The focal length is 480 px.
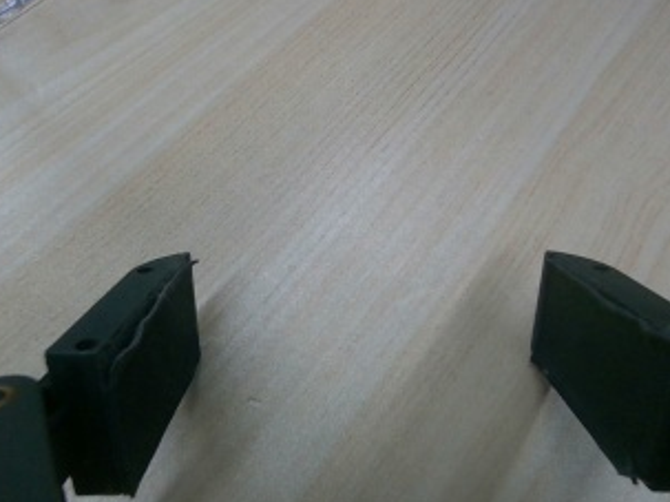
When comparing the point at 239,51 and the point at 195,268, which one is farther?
the point at 239,51

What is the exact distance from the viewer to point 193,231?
0.12m

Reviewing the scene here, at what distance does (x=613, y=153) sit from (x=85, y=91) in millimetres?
153

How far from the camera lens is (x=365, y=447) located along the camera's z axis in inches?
3.93

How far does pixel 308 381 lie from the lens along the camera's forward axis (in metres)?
0.11

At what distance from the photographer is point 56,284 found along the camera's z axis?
0.374 ft

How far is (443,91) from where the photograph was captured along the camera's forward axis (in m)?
0.14

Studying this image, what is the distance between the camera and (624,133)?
137 millimetres

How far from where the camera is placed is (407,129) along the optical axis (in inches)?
5.37

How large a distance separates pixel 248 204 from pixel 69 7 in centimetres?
9.9

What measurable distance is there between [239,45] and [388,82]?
0.05 m

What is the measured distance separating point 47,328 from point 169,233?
1.37 inches

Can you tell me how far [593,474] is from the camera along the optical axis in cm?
9.8

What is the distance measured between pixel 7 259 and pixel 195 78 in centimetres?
7.2

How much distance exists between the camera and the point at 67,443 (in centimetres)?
6.3

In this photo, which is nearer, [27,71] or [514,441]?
[514,441]

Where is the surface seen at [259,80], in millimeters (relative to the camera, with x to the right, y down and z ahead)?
(-23, -51, 143)

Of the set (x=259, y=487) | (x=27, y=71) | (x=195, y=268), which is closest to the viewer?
(x=259, y=487)

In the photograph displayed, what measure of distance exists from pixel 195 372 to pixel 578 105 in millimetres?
129

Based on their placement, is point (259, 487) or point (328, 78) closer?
point (259, 487)

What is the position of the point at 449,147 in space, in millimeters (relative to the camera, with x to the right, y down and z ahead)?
(32, -29, 134)

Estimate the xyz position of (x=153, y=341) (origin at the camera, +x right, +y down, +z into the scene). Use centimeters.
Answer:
(-2.8, 1.4, 7.3)

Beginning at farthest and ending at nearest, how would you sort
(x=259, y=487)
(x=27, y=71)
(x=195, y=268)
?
(x=27, y=71)
(x=195, y=268)
(x=259, y=487)
